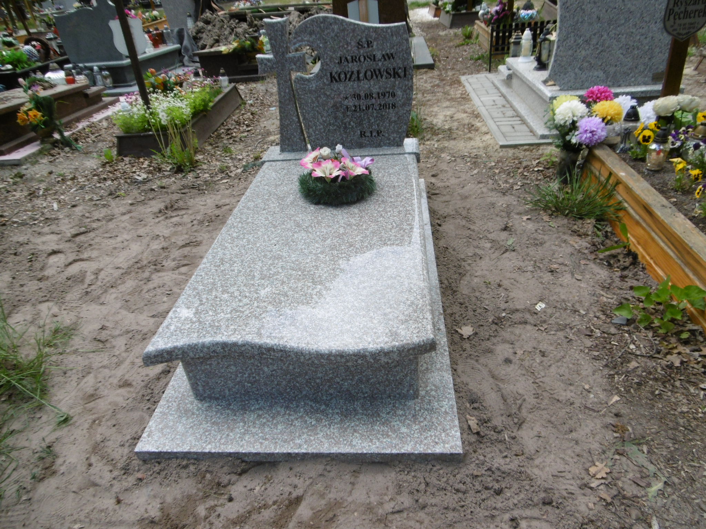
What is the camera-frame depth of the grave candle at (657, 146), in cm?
249.4
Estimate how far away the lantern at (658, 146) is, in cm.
249.4
